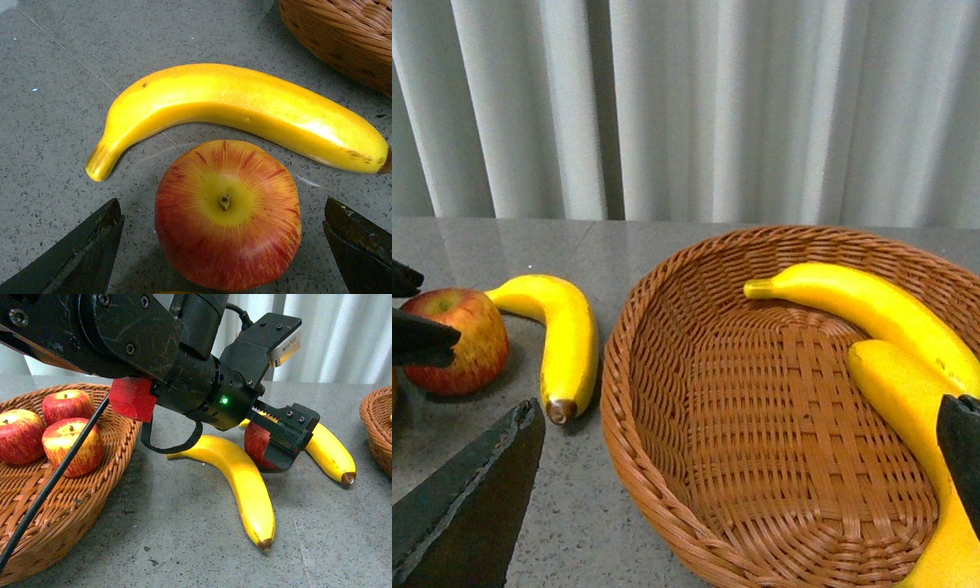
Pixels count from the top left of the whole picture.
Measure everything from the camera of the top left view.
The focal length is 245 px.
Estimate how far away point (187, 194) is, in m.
0.100
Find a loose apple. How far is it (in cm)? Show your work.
Pixel: (226, 215)
Opposite edges: (155, 215), (299, 215)
Span in pixels = 299 - 155 = 144 px
Actual span ≈ 5.9 cm
Distance from the camera = focal length * actual span / span in pixels = 245 * 5.9 / 144 = 10.0 cm
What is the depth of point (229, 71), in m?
0.161
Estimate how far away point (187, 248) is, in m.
0.092
